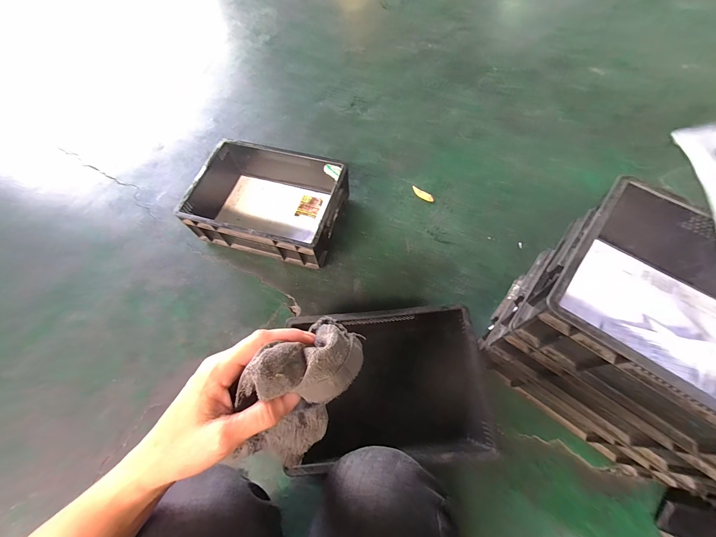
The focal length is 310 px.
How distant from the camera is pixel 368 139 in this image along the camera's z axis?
97.0cm

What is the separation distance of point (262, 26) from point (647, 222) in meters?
1.600

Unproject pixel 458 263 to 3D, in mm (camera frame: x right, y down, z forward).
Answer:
(243, -12, 750)

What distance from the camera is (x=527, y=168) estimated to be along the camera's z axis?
85.7 cm

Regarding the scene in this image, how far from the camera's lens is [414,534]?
0.852ft

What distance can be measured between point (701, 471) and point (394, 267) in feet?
1.852

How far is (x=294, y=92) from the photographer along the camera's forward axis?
108.5cm

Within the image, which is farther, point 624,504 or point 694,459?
point 624,504

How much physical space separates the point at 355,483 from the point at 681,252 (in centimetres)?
55.0

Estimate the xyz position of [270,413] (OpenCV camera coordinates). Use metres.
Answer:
(-0.061, 0.101, 0.214)

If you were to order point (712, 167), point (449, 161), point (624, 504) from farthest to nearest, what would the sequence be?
point (449, 161) > point (624, 504) > point (712, 167)

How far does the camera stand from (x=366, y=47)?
3.958ft

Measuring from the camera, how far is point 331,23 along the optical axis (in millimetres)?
1344

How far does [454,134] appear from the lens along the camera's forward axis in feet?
3.140

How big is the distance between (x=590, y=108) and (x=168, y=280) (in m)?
1.307

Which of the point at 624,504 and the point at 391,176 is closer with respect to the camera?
the point at 624,504

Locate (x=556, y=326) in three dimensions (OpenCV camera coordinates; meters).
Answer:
(0.232, 0.068, 0.362)

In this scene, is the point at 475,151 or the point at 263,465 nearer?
the point at 263,465

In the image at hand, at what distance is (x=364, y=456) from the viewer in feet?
0.994

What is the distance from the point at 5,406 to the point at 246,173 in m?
0.731

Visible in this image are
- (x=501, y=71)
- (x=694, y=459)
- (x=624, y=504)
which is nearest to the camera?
(x=694, y=459)

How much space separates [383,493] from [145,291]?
717mm

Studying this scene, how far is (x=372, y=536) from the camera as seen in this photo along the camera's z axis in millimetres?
257
